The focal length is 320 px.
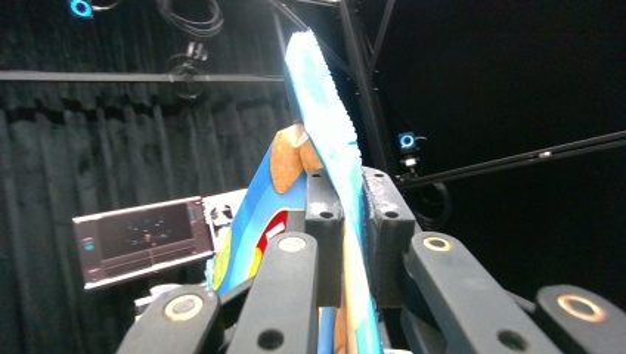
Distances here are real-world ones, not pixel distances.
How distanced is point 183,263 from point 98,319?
0.495 meters

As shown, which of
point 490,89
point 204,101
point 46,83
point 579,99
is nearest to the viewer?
point 579,99

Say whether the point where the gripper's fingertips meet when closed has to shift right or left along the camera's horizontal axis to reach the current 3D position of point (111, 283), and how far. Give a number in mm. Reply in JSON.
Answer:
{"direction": "left", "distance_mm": 941}

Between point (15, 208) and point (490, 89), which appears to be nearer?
point (490, 89)

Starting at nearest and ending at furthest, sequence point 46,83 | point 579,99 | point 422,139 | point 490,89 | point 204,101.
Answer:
1. point 579,99
2. point 490,89
3. point 422,139
4. point 46,83
5. point 204,101

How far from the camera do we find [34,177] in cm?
157.5

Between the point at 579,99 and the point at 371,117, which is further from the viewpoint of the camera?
the point at 371,117

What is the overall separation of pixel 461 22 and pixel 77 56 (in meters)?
1.927

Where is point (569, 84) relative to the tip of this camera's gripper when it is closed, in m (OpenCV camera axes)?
(0.746, -0.281, 0.825)

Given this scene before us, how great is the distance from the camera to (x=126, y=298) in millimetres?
1678

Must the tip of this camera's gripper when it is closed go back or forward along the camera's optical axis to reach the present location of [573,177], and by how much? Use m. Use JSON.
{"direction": "forward", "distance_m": 0.853}

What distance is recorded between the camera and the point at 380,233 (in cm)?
7.9

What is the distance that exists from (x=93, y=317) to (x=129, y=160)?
833mm

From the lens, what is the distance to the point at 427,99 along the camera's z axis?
1354 mm

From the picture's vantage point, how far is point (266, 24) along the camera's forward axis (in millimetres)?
2372

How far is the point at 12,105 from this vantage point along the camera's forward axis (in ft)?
5.205

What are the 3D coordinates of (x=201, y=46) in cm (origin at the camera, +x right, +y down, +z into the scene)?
(-72.3, -84.8, 206.5)

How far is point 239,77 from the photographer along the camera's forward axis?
85.10 inches

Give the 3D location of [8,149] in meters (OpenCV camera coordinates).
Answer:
(-1.483, -0.135, 1.547)

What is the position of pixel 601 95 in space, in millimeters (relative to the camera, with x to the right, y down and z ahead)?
(797, -228, 879)

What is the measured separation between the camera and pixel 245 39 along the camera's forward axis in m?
2.267

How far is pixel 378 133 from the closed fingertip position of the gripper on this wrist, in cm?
145.8

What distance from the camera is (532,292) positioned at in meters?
1.126

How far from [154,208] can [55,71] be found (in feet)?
2.984

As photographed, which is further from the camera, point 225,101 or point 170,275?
point 225,101

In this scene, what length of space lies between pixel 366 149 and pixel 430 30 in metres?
0.587

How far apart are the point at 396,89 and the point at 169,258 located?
4.578ft
